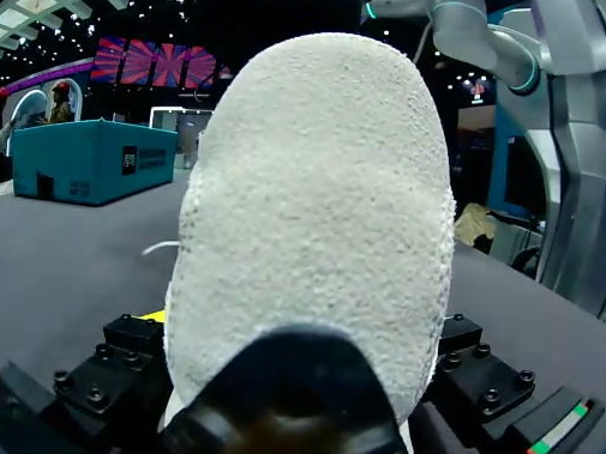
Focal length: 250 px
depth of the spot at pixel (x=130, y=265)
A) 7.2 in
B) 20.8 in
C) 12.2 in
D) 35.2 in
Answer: A
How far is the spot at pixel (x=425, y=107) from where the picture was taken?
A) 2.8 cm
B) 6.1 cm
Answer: B
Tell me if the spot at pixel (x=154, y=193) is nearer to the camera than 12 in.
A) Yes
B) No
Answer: B
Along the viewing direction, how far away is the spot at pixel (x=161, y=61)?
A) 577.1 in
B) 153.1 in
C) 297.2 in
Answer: B
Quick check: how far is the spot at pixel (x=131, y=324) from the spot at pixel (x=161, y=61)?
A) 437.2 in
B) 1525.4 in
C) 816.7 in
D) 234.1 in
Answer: D
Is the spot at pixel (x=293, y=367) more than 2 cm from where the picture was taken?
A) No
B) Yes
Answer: B
